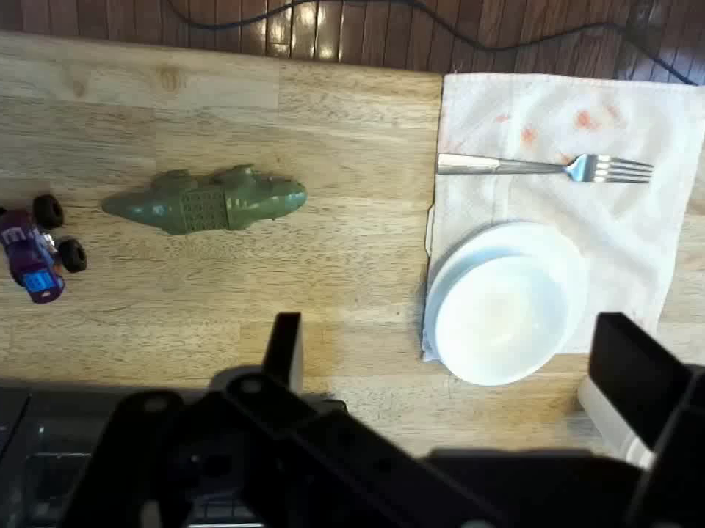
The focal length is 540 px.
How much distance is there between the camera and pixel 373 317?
539 mm

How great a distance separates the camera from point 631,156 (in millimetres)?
519

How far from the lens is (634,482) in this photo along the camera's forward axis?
3.48 inches

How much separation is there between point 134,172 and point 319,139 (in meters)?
0.157

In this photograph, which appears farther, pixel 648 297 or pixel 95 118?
pixel 648 297

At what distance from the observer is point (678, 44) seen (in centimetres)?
129.8

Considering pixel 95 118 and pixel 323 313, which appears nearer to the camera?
pixel 95 118

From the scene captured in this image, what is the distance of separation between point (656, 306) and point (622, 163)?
0.175 metres

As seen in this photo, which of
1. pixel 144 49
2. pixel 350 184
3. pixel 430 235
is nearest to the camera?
pixel 144 49

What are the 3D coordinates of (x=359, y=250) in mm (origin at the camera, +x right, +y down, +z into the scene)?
(6, -13, 509)

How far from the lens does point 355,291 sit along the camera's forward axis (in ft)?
1.718

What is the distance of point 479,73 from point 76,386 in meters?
0.468

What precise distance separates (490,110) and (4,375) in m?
0.502

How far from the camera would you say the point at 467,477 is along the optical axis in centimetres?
9.0

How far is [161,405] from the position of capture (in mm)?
106

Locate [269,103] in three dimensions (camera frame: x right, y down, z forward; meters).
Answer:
(-0.069, -0.133, 0.446)

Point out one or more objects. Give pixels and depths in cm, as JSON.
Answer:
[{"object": "purple toy truck", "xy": [28, 245], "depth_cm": 41.6}, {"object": "green dinosaur toy", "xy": [205, 202], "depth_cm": 41.9}, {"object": "kitchen counter", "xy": [344, 279], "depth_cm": 51.7}]

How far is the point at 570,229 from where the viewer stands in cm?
53.4
